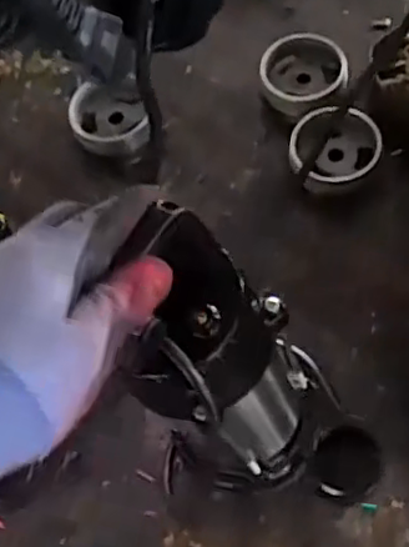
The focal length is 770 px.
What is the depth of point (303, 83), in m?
0.784
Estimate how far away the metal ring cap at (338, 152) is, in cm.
75.8
